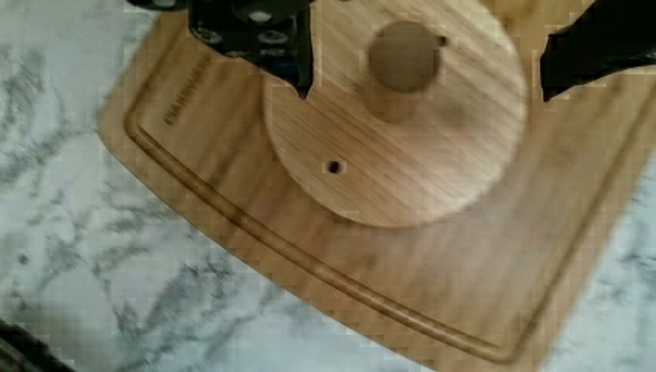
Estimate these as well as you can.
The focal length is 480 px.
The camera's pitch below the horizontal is 84 deg.
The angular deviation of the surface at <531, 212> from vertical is 88 deg.
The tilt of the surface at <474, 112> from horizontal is 1 deg.
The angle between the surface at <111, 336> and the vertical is 90 deg.
